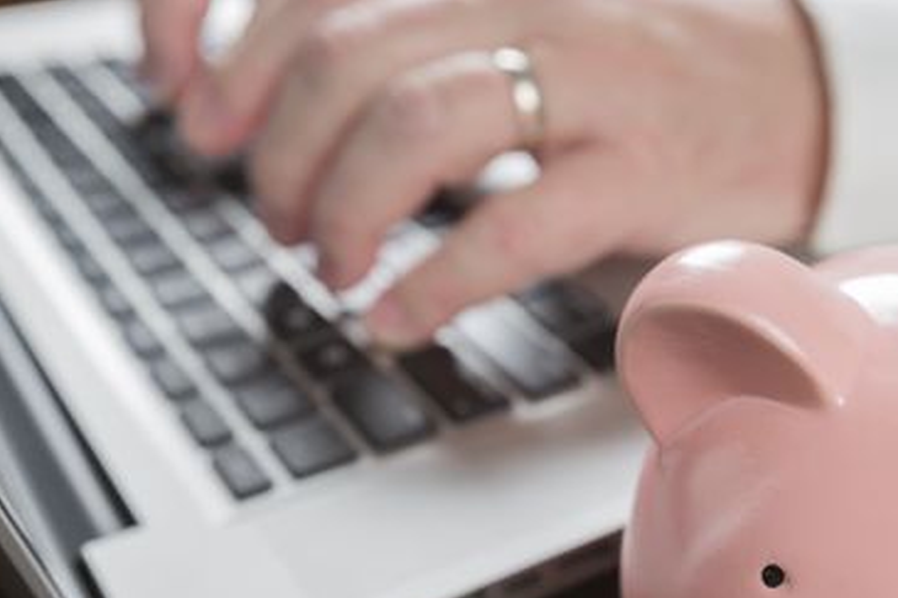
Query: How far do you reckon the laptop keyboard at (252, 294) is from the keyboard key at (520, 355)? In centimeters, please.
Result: ~7.8 centimetres
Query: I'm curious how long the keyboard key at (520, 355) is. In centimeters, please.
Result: It comes to about 2.9 centimetres.
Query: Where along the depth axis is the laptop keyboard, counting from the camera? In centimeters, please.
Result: It's about 43.3 centimetres away.
